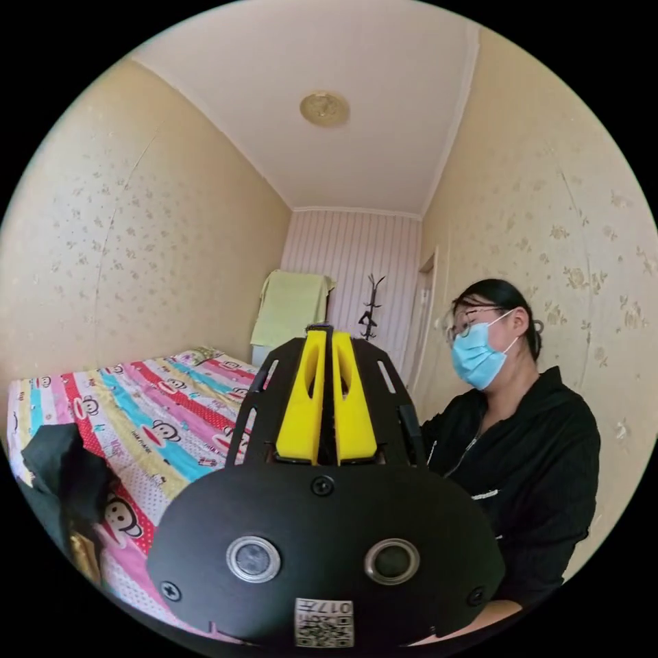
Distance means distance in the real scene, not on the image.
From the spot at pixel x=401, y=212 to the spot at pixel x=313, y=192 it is 1.3 m.
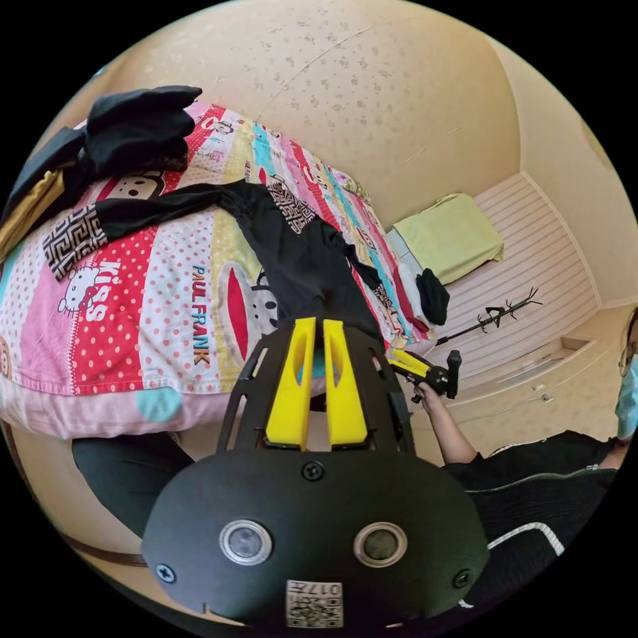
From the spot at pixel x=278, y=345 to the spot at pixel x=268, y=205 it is 0.5 m.
